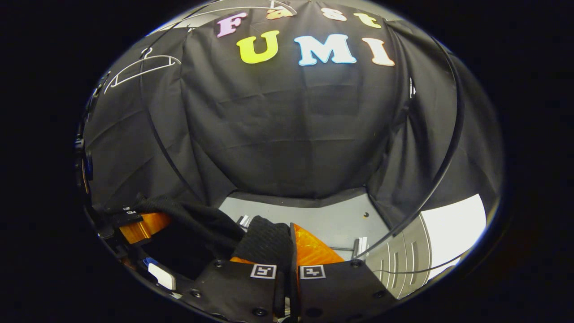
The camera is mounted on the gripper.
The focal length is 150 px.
Input: What's the distance to the point at (362, 124) from the camera position?
Output: Approximately 74.6 cm.
Input: Can you tell how far the point at (245, 219) is from the camera?
Output: Roughly 100.9 cm from the viewpoint.
Input: Give the depth of the point at (226, 187) relative to the camera.
Output: Roughly 115.6 cm from the viewpoint.
Input: Is the gap between the camera and the point at (191, 157) smaller than 200 cm? Return a boolean.
Output: True
Input: How far into the scene is the point at (284, 72), counting from the camera?
Output: Estimated at 65.5 cm.
Input: Report the depth value at the point at (225, 80).
Output: The camera is 69.4 cm from the point at (225, 80).
Input: Estimate the distance from the camera to the point at (319, 213).
Output: Approximately 104.2 cm.
